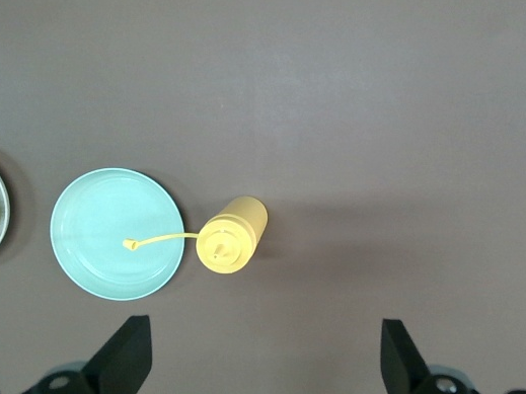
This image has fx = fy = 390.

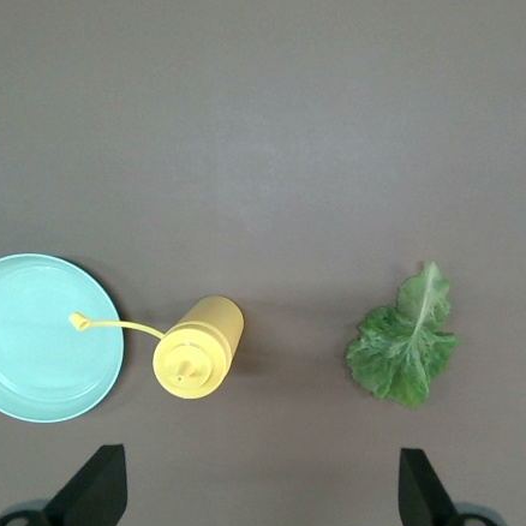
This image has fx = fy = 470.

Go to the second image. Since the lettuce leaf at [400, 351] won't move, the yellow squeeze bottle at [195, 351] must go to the right in the image to meet it.
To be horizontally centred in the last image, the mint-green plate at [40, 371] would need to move right.
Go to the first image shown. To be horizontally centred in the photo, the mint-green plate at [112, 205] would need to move right.
